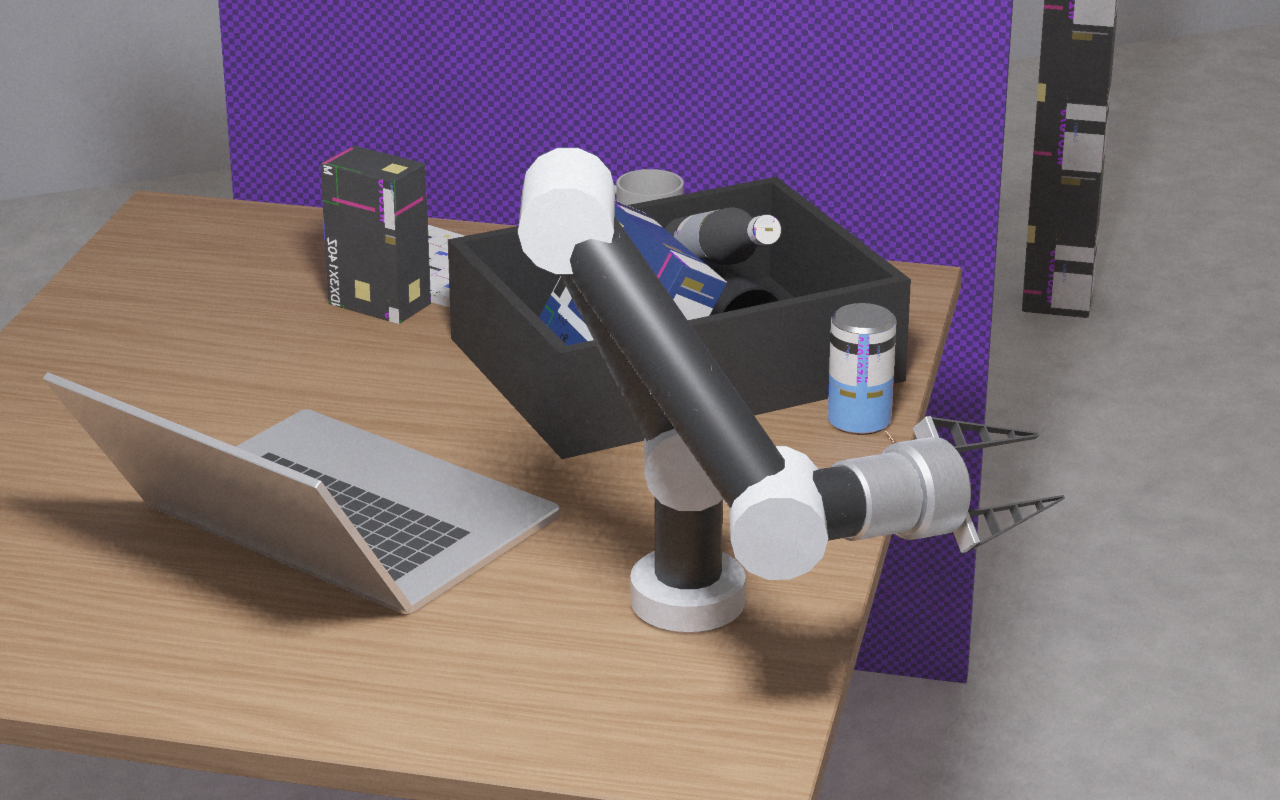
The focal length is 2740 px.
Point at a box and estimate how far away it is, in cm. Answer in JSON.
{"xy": [376, 233], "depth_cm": 299.7}
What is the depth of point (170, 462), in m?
2.515
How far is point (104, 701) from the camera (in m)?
2.381
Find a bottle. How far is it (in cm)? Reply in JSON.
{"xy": [724, 235], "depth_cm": 288.0}
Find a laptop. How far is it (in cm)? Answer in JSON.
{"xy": [294, 513], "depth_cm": 243.4}
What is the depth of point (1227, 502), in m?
4.279
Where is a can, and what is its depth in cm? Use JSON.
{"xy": [861, 368], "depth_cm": 276.9}
